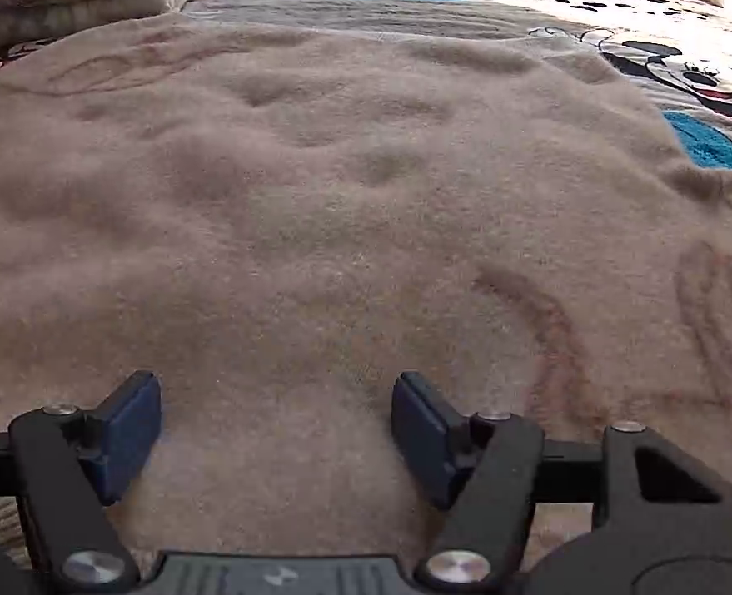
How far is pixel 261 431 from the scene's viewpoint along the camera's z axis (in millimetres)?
149

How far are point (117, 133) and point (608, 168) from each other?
23.3 cm

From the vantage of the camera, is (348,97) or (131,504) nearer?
(131,504)

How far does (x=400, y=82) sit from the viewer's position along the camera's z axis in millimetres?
344

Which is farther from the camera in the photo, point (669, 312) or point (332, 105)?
point (332, 105)

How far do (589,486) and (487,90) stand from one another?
0.297 meters

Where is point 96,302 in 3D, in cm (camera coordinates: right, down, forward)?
(-8.1, 0.2, 17.6)

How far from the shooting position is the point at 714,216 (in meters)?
0.220

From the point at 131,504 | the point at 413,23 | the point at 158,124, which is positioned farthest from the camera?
the point at 413,23

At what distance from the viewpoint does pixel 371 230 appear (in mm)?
213

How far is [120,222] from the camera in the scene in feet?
0.699

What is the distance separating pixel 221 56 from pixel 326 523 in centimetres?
35.7

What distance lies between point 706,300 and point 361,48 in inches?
12.53

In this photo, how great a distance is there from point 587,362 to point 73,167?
0.711 feet

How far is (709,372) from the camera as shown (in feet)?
0.522

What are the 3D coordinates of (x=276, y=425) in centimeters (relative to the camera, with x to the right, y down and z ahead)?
(-2.2, 3.2, 15.0)

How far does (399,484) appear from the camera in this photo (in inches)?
5.35

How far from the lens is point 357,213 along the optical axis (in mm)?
221

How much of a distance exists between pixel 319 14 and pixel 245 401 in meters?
0.486

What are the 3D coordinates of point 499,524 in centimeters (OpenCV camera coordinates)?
(1.6, 2.7, 7.0)

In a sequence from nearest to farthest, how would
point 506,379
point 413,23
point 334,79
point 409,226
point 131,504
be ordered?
point 131,504 < point 506,379 < point 409,226 < point 334,79 < point 413,23

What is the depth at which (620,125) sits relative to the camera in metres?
0.292

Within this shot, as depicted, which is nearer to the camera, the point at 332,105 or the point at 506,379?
the point at 506,379
